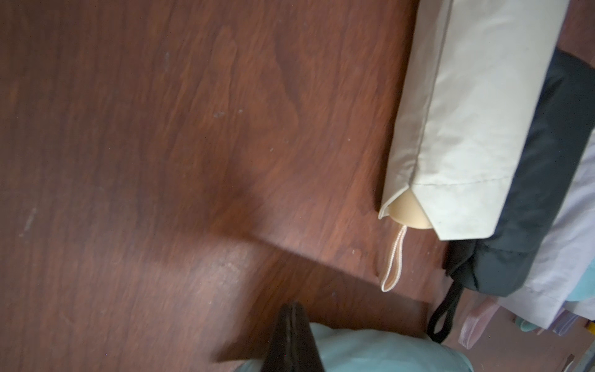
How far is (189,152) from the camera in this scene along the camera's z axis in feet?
0.32

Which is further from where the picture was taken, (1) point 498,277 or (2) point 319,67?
(1) point 498,277

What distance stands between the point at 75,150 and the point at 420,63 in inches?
6.29

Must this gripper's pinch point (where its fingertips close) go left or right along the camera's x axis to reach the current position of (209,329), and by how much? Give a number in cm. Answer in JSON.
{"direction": "left", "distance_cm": 5.1}

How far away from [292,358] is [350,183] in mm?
93

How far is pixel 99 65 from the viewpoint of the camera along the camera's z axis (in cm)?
8.1

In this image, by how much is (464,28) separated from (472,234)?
3.91 inches

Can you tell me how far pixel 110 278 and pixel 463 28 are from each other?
0.632 feet

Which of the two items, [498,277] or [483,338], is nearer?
[498,277]

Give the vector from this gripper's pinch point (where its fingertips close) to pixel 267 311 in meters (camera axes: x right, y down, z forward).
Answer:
(-0.017, 0.023, 0.042)

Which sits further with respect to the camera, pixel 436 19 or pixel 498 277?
pixel 498 277

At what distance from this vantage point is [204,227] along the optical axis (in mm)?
110

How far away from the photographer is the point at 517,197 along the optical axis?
140 millimetres

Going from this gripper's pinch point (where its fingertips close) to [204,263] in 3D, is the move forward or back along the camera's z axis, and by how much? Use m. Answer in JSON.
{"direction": "forward", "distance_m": 0.020}

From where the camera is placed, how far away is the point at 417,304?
19.0 centimetres

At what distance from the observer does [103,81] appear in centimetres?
8.2

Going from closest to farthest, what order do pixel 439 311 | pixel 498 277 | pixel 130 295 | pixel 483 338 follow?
pixel 130 295 → pixel 498 277 → pixel 439 311 → pixel 483 338

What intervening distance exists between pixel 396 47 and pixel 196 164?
0.12 metres

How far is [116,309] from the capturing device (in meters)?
0.11

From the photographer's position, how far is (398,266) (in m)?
0.14

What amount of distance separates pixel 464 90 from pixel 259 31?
97 mm

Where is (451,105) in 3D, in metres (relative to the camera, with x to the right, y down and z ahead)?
(0.074, -0.038, 0.098)

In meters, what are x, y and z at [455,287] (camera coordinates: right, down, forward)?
(0.140, 0.077, 0.180)

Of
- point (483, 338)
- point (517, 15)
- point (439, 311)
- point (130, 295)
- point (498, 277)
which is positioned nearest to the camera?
point (517, 15)

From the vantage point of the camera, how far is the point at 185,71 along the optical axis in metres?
0.09

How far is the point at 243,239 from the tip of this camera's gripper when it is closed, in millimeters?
44

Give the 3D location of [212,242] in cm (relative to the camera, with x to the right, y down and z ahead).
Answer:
(-4.4, 2.6, 11.3)
